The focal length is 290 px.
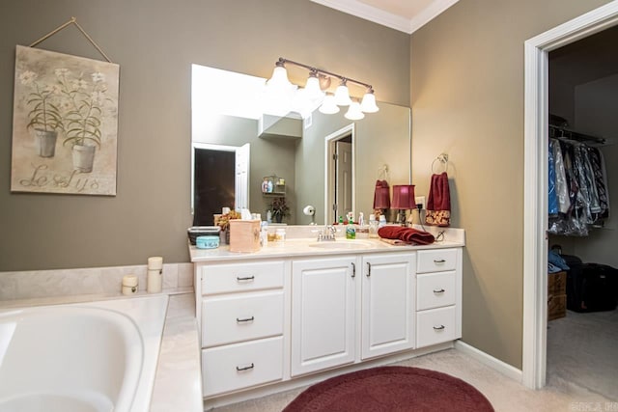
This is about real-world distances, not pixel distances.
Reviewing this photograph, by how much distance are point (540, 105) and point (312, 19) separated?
170 cm

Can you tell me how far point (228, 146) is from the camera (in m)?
2.06

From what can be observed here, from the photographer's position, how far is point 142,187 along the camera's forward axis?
183 cm

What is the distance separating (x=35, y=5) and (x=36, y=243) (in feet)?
4.28

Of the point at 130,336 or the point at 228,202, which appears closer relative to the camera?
the point at 130,336

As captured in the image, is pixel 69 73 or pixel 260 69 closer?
pixel 69 73

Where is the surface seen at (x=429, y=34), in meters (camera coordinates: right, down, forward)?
(1.03, -1.47, 2.53)

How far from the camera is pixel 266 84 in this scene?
2.15 m

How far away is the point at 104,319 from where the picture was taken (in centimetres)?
136

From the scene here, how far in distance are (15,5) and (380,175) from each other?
257 centimetres

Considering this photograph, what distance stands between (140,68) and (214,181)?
2.68ft

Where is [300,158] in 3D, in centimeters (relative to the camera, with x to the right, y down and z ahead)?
(-6, -37, 229)

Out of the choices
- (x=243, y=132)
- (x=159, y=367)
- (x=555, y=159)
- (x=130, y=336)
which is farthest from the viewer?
(x=555, y=159)

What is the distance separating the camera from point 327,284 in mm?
1765

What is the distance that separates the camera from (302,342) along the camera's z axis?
5.58 feet

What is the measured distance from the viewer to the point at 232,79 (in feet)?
6.75

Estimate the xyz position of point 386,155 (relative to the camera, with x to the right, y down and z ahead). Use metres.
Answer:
(0.70, -0.45, 2.64)

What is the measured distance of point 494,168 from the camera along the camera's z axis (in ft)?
6.49

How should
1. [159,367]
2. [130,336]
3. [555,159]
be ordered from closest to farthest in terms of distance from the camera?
1. [159,367]
2. [130,336]
3. [555,159]

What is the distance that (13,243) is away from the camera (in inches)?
62.3

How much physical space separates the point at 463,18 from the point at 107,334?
3.01 meters

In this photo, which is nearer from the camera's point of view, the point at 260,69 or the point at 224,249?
the point at 224,249

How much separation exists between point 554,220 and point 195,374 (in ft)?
11.1
